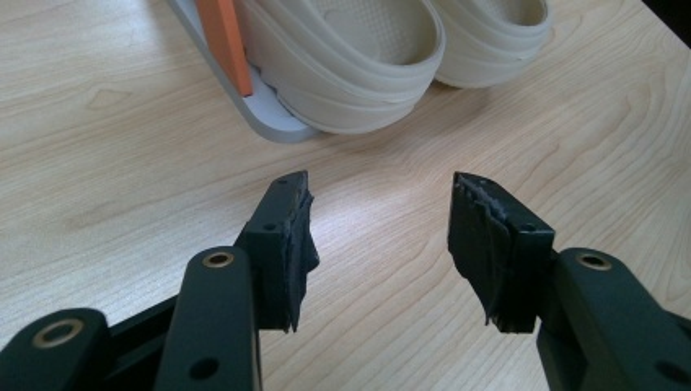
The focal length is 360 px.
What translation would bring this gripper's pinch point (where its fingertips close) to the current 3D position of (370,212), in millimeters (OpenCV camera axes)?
(5, 2, 86)

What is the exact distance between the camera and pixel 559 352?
2.74 inches

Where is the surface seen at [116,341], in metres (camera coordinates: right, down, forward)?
(-0.040, 0.025, 0.061)

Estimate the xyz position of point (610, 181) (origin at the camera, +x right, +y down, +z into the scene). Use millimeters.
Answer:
(211, -11, 279)

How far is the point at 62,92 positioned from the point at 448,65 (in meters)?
0.21

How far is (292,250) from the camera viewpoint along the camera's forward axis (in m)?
0.08

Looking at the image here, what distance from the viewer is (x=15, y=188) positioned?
15.0cm

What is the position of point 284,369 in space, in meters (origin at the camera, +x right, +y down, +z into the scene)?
(-0.027, 0.076, 0.154)

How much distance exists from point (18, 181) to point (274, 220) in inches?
5.72

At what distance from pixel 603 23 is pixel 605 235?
282mm

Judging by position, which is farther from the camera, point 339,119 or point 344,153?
point 344,153

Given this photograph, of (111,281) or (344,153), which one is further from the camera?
(344,153)

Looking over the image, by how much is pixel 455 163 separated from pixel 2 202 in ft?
0.77

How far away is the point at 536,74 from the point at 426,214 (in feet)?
0.64

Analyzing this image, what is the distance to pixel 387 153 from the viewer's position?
22.1cm

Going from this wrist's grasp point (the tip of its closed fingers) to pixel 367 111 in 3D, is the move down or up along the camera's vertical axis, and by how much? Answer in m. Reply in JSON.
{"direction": "up", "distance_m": 0.049}

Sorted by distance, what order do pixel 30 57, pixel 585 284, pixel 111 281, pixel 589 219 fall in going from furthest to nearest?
pixel 589 219
pixel 30 57
pixel 111 281
pixel 585 284

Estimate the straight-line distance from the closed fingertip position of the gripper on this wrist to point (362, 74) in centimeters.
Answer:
7.8

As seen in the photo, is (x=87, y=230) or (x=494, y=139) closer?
(x=87, y=230)

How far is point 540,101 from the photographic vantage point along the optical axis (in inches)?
11.57

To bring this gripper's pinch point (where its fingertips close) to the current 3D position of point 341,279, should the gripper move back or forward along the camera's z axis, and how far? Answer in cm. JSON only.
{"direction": "forward", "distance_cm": 6.5}

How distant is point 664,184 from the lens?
30.0cm

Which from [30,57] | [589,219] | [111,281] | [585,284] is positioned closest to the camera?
[585,284]

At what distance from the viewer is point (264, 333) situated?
0.515 feet

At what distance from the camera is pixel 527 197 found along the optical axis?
0.799 feet

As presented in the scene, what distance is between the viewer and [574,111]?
30.4 centimetres

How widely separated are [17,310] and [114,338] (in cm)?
11.3
